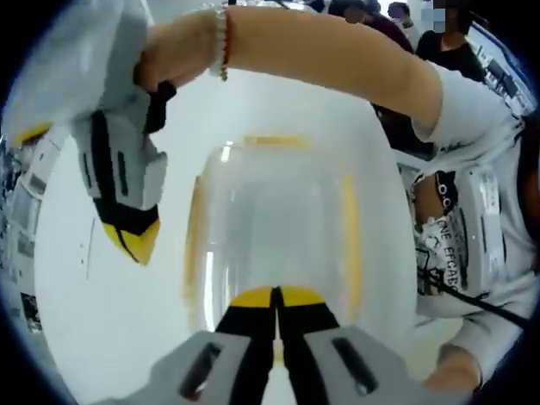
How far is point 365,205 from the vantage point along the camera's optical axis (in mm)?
217

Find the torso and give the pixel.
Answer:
(463,228)

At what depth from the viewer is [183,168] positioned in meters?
0.249

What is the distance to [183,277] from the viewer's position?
0.633 feet

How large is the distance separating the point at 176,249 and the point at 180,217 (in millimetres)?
43

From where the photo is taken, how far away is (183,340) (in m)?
0.162

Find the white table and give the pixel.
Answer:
(97, 340)

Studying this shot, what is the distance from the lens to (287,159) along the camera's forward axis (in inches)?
9.63

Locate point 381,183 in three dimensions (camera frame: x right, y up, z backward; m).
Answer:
(0.161, 0.028, -0.227)

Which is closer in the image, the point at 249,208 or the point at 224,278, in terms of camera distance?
the point at 224,278

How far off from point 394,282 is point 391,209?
10.0cm

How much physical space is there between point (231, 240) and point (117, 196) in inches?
5.80

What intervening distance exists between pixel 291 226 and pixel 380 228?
0.390 ft

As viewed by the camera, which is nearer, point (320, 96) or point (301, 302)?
point (301, 302)

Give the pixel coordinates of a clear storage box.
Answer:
(282,215)

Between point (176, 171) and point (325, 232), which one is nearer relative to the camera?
point (325, 232)

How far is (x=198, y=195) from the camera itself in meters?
0.231

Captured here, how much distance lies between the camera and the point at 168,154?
262 mm

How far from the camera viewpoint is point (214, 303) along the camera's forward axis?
0.182 meters

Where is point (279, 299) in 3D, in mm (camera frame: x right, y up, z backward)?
(5, -53, -90)
